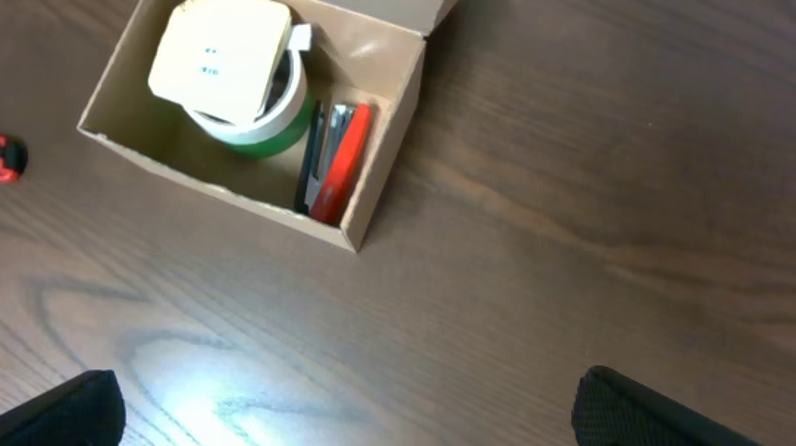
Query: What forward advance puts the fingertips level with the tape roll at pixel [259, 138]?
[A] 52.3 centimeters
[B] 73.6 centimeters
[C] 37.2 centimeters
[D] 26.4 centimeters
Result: D
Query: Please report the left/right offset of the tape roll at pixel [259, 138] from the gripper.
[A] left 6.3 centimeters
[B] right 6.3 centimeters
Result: A
